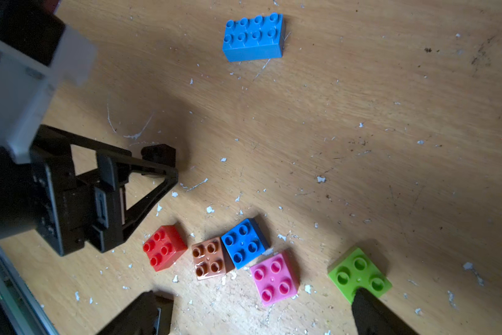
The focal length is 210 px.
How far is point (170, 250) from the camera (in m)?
0.208
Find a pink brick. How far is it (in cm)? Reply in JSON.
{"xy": [274, 277], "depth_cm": 17.3}
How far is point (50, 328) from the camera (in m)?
0.289
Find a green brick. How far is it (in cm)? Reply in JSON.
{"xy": [357, 274], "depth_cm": 15.4}
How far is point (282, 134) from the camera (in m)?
0.208
